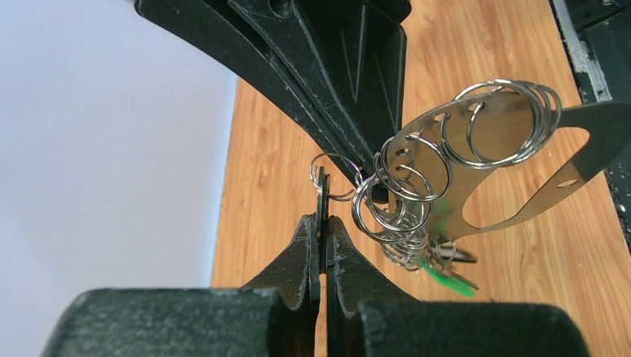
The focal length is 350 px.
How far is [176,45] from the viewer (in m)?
0.887

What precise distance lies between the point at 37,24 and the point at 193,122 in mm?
334

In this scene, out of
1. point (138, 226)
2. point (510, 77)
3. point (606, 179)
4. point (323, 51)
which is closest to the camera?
point (323, 51)

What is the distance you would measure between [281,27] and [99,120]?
0.724m

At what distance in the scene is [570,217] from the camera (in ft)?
1.117

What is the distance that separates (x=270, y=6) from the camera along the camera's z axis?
0.124m

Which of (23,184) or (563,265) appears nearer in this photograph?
(563,265)

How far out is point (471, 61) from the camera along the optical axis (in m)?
0.478

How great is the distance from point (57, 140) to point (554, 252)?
0.786 m

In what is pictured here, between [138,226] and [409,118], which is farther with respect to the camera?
[138,226]

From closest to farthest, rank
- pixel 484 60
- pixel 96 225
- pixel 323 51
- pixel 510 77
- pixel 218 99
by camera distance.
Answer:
pixel 323 51, pixel 510 77, pixel 484 60, pixel 96 225, pixel 218 99

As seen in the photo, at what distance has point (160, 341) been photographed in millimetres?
32

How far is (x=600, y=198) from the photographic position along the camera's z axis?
32.9 cm

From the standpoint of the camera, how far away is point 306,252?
102 mm

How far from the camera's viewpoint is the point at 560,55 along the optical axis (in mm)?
397

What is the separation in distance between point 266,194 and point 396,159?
24.18 inches

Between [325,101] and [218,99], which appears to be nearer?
[325,101]

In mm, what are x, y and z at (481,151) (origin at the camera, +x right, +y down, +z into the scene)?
(53, -9, 110)

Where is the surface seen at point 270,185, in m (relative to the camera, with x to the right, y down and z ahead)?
(-0.089, 0.015, 0.719)

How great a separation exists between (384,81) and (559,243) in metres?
0.302

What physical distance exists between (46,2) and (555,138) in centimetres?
90.0

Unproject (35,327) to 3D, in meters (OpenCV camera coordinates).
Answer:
(-0.444, 0.236, 0.565)

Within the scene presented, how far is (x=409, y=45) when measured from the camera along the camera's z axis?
0.567 m
